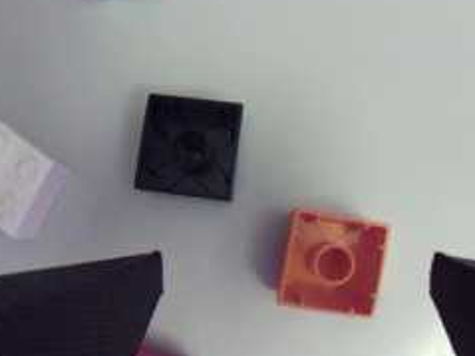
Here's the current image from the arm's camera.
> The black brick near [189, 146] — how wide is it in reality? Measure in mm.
32 millimeters or so.
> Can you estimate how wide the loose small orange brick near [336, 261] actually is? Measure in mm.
32 millimeters or so.
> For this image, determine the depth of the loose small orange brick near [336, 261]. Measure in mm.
About 145 millimeters.
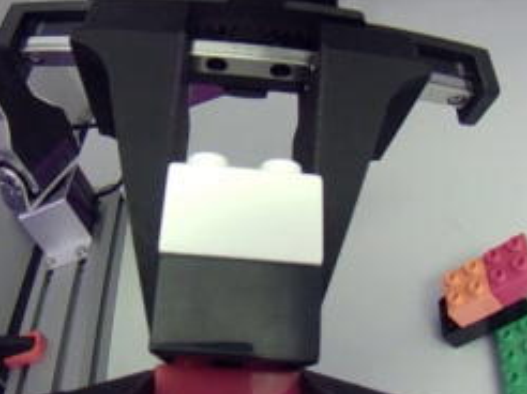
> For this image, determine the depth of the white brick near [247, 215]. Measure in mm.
About 95 millimeters.
